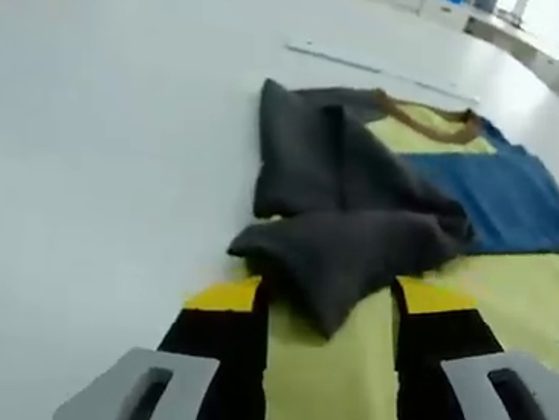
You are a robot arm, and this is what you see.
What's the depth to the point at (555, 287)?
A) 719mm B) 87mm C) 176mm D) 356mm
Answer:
C)
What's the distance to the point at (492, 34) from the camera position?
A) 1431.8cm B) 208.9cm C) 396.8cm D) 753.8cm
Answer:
B)
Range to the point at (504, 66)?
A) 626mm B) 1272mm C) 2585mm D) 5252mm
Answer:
A)
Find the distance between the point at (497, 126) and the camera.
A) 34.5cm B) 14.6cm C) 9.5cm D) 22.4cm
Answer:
A)
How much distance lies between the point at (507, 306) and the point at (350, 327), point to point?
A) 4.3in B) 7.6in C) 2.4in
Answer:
A)
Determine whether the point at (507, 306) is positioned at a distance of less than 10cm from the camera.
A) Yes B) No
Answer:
B)
